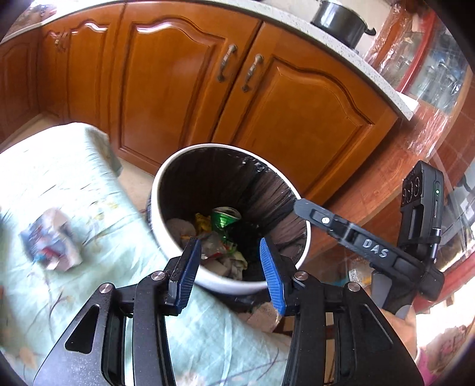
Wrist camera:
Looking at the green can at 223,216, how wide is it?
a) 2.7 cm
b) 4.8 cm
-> b)
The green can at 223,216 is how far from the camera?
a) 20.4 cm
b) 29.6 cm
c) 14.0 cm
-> b)
